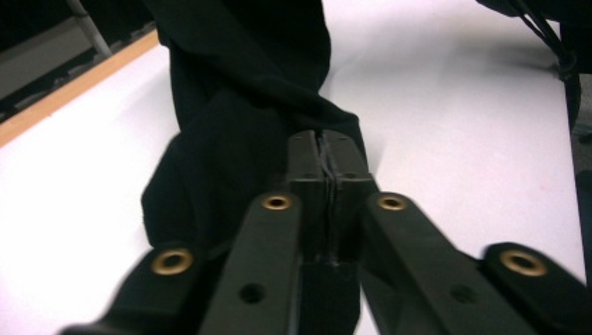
The picture puts the spot at pixel (338, 63) at a depth of 13.8 in.
From the lens, the spot at pixel (443, 60) is about 12.7 in away.
The estimated distance from the spot at pixel (338, 63) to the spot at pixel (567, 264) is 10.7 in.
The distance from the spot at pixel (102, 170) to the spot at pixel (104, 270) is 4.2 in.
